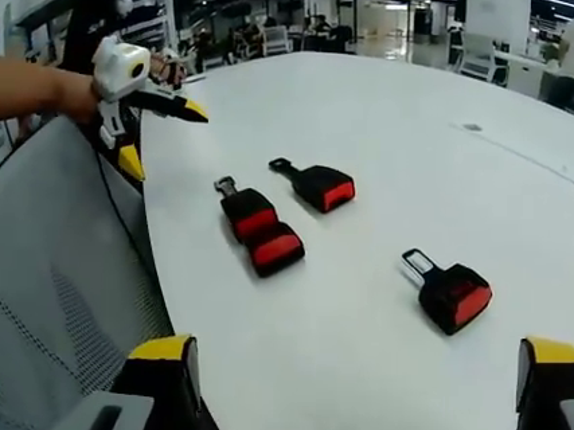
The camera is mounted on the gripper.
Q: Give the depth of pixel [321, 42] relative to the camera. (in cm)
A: 444.4 cm
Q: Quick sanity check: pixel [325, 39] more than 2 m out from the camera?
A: yes
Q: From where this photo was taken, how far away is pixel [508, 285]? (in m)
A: 0.211 m
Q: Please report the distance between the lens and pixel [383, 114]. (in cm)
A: 61.1 cm
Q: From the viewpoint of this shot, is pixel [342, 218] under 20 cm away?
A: no
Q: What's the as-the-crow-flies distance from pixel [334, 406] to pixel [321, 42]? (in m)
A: 5.393 m
